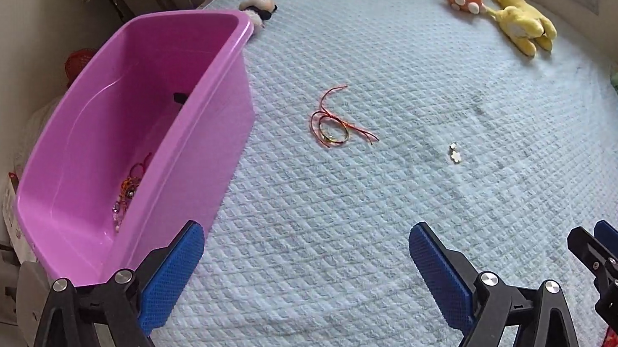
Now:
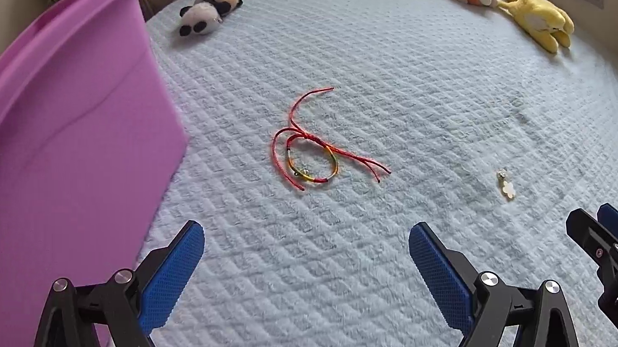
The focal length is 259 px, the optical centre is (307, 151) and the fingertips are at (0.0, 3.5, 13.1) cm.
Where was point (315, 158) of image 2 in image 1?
[336, 129]
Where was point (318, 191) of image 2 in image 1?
[337, 148]
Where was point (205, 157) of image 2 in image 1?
[268, 127]
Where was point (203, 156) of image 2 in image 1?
[266, 126]
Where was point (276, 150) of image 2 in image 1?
[313, 124]
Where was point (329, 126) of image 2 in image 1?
[344, 110]
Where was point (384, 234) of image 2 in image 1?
[373, 174]
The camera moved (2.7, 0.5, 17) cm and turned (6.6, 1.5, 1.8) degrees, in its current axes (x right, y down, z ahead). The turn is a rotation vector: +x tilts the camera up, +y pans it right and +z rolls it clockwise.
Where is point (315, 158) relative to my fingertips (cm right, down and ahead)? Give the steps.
In image 1: (336, 129)
Lens distortion: small
Corrected for the turn = (336, 129) rotated by (-6.6, -1.5, -1.8) degrees = (329, 158)
Shift in x = 329 - 315 = 14 px
Pixels from centre = 329 - 307 = 22 px
Depth = (focal length · move right - pixels from centre · move ahead) / shift = (259 · 2.7 - 22 · 17) / 14 = (699.3 - 374) / 14 = 325.3 / 14 = 23.2 cm
Right of the camera = (x - centre x) · depth / focal length = (315 - 307) · 23.2 / 259 = 0.7 cm
Down from the camera = (y - centre y) · depth / focal length = (158 - 151) · 23.2 / 259 = 0.6 cm
From the fingertips = (right, down, depth) - fingertips = (0.7, 0.6, 23.2) - (0.0, 3.5, 13.1) = (0.7, -2.9, 10.1) cm
Is that point where the fingertips would close? no
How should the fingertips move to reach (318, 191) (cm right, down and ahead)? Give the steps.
In image 1: (337, 148)
Lens distortion: small
Corrected for the turn = (337, 148) rotated by (-6.6, -1.5, -1.8) degrees = (331, 177)
Shift in y = 177 - 191 = -14 px
Pixels from centre = 177 - 151 = 26 px
Depth = (focal length · move down - pixels from centre · move ahead) / shift = (259 · 0.5 - 26 · 17) / (-14) = (129.5 - 442) / (-14) = -312.5 / (-14) = 22.3 cm
Right of the camera = (x - centre x) · depth / focal length = (318 - 307) · 22.3 / 259 = 0.9 cm
Down from the camera = (y - centre y) · depth / focal length = (191 - 151) · 22.3 / 259 = 3.4 cm
From the fingertips = (right, down, depth) - fingertips = (0.9, 3.4, 22.3) - (0.0, 3.5, 13.1) = (0.9, -0.1, 9.2) cm
Is that point where the fingertips would close? no
